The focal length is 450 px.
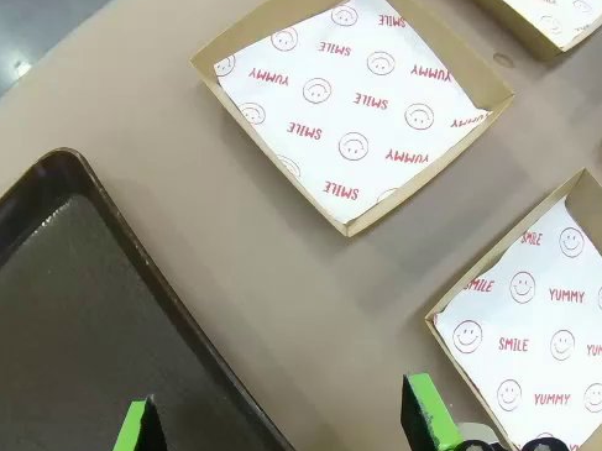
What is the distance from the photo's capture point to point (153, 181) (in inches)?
10.45

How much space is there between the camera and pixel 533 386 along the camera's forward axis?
0.223 m

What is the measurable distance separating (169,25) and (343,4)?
0.123 m

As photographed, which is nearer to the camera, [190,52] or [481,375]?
[481,375]

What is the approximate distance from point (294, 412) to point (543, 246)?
6.82 inches

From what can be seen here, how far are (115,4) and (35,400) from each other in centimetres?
29.8

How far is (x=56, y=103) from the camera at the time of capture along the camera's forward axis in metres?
0.287

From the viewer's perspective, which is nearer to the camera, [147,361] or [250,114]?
[147,361]

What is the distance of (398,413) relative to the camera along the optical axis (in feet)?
0.743

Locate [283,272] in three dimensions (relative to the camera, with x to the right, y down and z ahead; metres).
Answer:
(-0.010, 0.026, 0.248)

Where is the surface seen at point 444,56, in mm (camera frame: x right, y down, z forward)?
(92, -109, 263)

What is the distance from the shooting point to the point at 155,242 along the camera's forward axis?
0.257 m

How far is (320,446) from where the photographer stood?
0.225 meters

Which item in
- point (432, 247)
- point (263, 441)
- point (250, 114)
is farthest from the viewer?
point (250, 114)

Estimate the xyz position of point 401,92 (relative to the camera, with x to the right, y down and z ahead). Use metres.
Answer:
(0.062, -0.083, 0.264)

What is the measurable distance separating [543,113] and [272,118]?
0.176 metres

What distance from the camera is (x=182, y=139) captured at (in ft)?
0.886

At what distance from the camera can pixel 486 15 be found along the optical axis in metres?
0.276

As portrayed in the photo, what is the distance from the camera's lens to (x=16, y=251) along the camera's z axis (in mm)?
263

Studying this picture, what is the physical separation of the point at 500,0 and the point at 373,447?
287mm

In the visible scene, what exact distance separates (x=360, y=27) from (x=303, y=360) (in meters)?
0.212

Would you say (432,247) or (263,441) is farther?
(432,247)

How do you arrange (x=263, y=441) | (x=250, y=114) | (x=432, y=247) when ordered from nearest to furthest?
(x=263, y=441) → (x=432, y=247) → (x=250, y=114)
